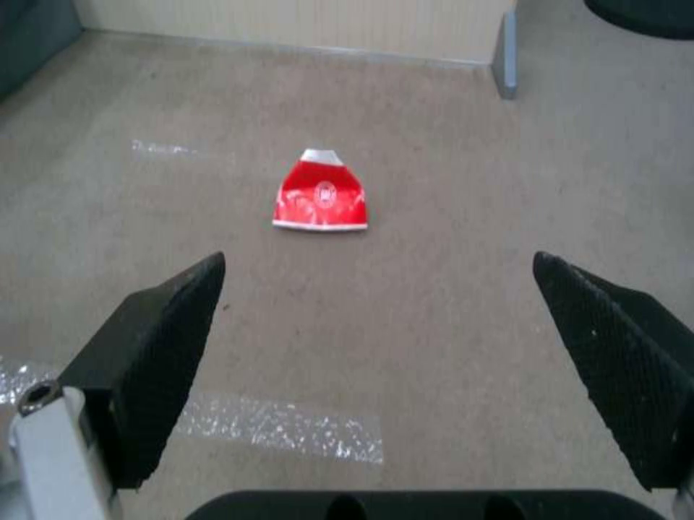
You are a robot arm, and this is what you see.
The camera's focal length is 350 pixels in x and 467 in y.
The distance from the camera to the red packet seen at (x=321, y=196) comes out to 24.4 inches.
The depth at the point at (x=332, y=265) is 22.0 inches.
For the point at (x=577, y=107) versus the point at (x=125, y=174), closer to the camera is the point at (x=125, y=174).
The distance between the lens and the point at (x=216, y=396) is 17.2 inches.
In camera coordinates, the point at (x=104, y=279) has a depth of 21.1 inches.
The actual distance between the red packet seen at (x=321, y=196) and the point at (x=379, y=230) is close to 4.4 inches.
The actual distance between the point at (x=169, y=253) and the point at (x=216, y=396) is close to 9.0 inches.
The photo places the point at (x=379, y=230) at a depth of 23.7 inches.
